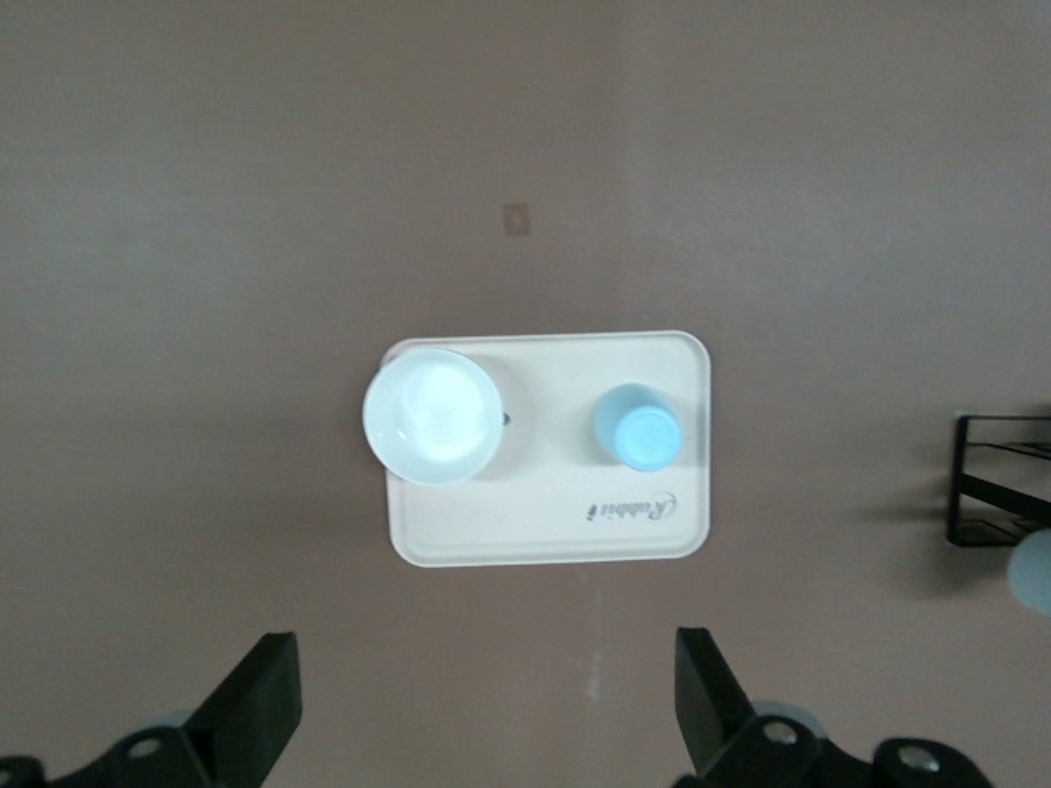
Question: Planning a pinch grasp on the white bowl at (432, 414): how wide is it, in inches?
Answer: 4.7 in

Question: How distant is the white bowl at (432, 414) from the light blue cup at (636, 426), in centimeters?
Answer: 18.7 cm

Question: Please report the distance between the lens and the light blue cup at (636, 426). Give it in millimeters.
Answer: 514 mm

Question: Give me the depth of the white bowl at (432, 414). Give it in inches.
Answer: 22.9 in

